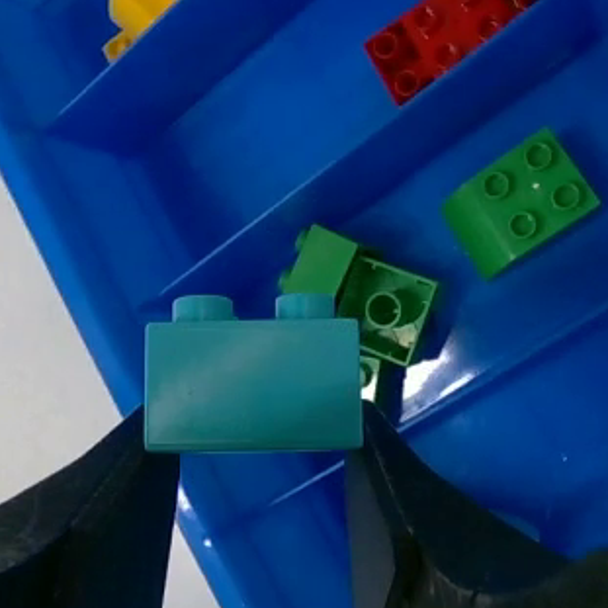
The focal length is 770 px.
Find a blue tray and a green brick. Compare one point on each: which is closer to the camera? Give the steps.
Blue tray: at (167, 173), depth: about 33.5 cm
Green brick: at (532, 196), depth: about 25.2 cm
Comparison: 25.2 < 33.5
Answer: green brick
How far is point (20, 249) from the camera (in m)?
0.38
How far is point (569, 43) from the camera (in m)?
0.25
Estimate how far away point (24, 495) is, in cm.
9.4
